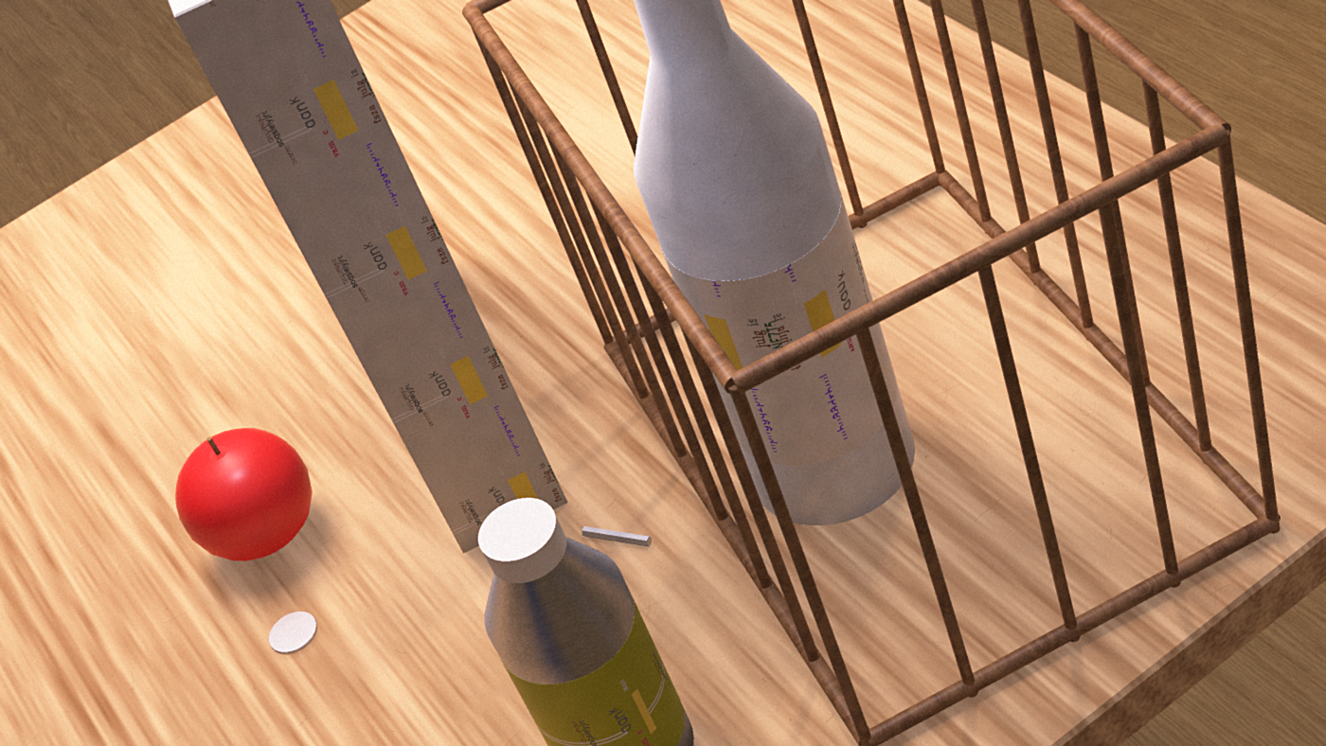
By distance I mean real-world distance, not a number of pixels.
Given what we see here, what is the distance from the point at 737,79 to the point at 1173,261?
0.183 meters

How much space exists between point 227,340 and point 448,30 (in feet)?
0.882

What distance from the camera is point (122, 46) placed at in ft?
9.109

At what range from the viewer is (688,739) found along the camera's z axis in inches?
33.79

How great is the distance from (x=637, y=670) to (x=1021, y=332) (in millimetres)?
276

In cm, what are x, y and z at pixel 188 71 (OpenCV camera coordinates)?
(-60.4, -38.4, 268.6)

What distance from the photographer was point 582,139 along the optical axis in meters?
1.180

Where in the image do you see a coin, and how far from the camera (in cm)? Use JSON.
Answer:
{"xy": [293, 632], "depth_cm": 97.1}

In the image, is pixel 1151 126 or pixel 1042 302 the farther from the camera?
pixel 1042 302

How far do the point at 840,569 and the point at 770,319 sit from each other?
129 millimetres

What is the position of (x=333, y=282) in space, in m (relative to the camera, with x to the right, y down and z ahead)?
(-0.135, -0.037, 0.864)

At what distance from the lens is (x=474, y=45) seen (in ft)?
4.195

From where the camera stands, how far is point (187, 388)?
112.3 centimetres

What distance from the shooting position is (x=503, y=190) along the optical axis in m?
1.168

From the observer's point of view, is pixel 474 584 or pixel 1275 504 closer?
pixel 1275 504

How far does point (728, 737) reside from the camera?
86.2 cm

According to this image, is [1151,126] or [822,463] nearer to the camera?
[1151,126]

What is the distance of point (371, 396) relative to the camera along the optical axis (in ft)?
3.532
